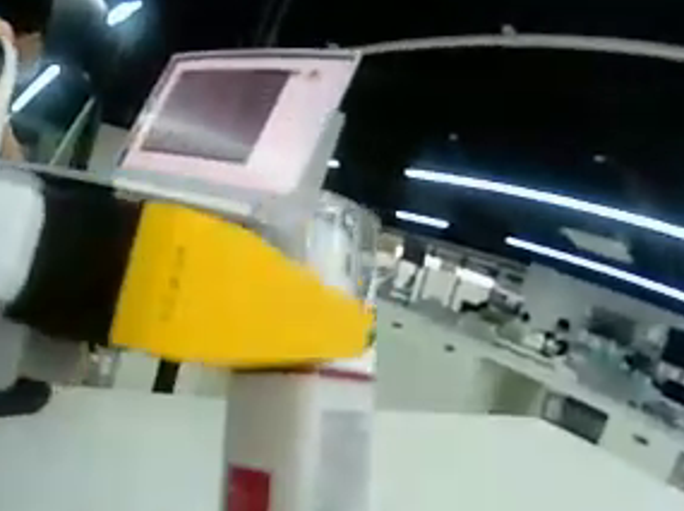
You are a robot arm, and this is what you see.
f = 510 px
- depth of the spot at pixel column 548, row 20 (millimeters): 2594
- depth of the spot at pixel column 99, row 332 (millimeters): 78
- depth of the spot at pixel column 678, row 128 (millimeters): 2876
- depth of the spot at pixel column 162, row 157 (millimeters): 694
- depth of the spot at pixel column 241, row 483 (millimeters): 98
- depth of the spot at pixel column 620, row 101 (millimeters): 3062
